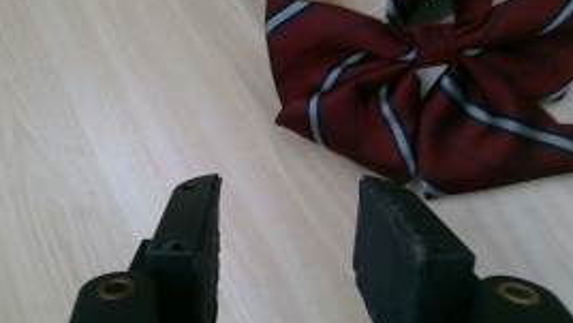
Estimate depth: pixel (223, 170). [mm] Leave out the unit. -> 232
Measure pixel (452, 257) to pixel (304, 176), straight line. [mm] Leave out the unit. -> 155
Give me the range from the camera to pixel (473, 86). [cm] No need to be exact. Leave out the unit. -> 20
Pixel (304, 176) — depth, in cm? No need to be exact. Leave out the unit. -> 23
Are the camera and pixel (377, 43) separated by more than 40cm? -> no
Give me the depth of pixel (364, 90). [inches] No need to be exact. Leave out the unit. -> 8
